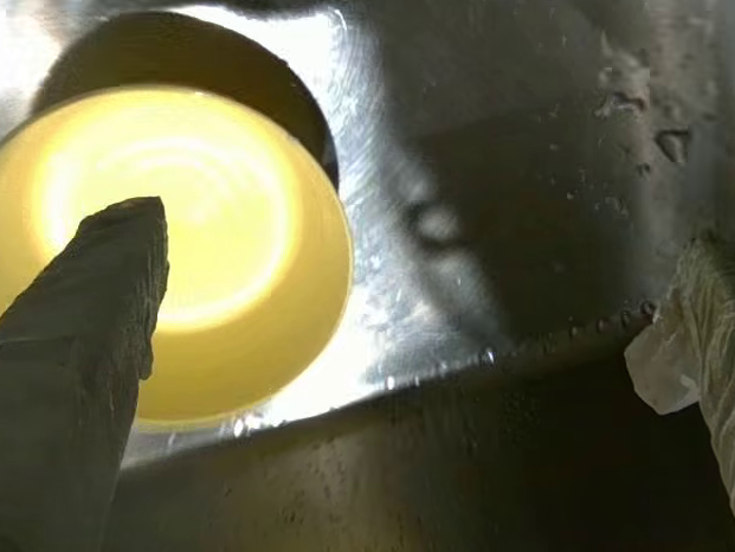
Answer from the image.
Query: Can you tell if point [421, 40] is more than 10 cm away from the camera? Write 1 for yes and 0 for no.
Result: 1
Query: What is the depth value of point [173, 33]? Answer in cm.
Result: approx. 25.9 cm
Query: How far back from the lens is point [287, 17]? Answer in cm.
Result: approx. 26.4 cm
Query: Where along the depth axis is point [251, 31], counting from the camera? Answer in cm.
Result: approx. 26.3 cm
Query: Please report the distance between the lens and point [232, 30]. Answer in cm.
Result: approx. 26.2 cm
